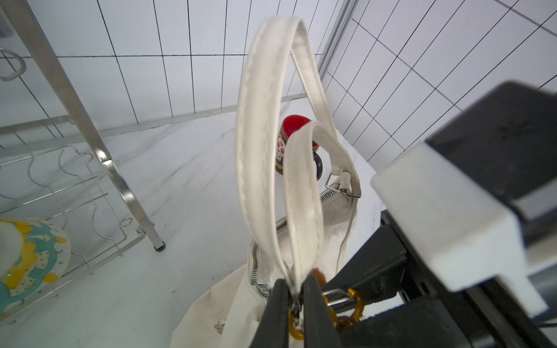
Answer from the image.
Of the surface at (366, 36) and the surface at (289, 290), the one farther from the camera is the surface at (366, 36).
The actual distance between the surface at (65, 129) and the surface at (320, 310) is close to 542mm.
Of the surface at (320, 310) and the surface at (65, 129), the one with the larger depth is the surface at (65, 129).
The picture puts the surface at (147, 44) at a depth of 359mm.
